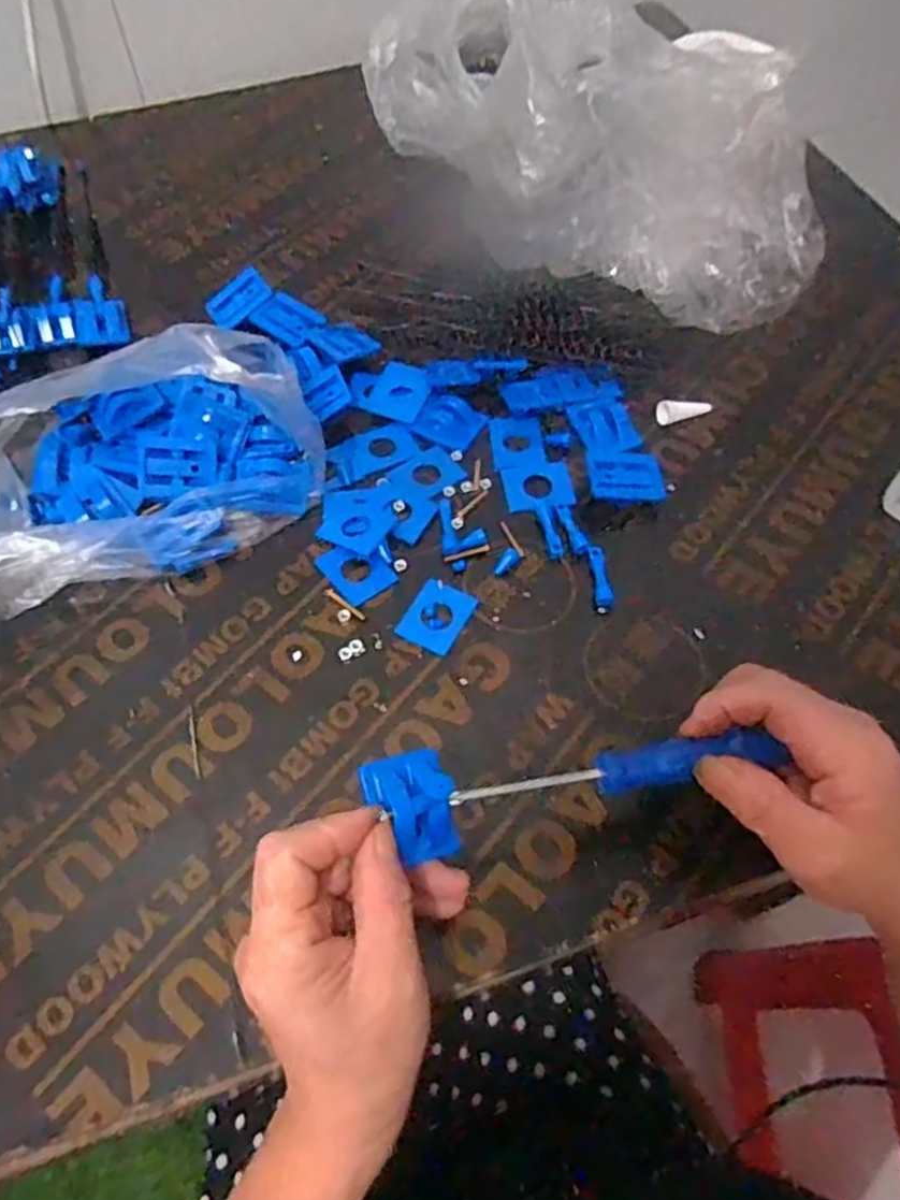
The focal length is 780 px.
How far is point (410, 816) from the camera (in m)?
0.308
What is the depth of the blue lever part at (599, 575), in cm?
43.7
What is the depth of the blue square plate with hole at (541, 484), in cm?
47.3
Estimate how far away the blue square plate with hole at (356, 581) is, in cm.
44.7
